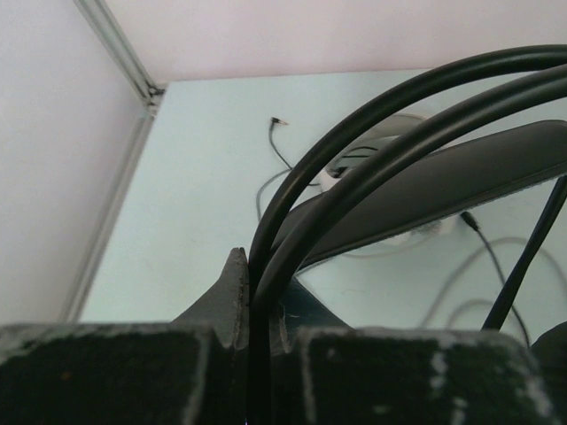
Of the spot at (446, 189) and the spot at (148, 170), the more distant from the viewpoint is the spot at (148, 170).
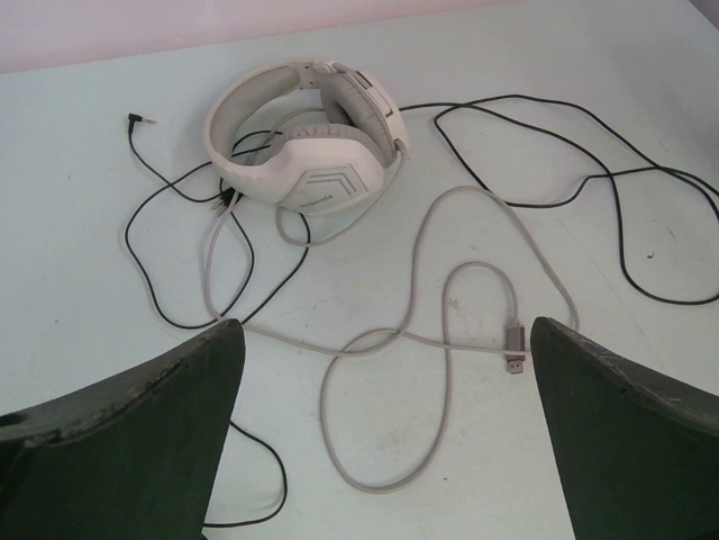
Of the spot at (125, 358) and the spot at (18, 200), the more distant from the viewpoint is the spot at (18, 200).
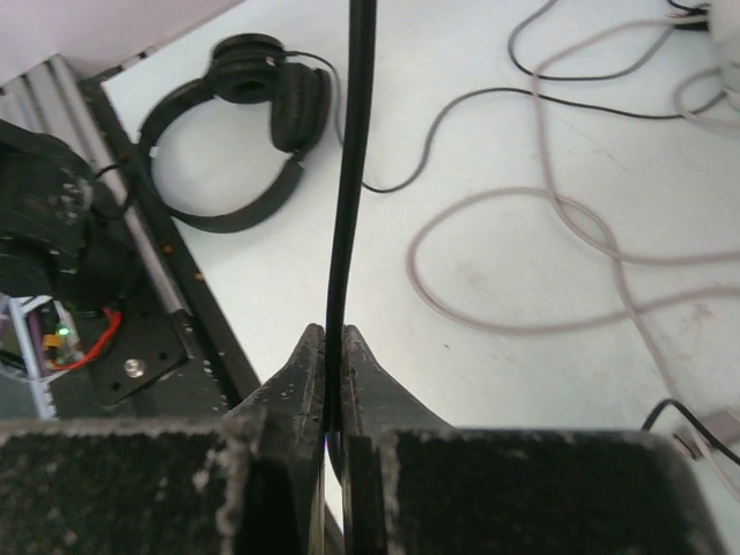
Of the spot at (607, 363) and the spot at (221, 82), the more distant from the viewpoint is the spot at (221, 82).
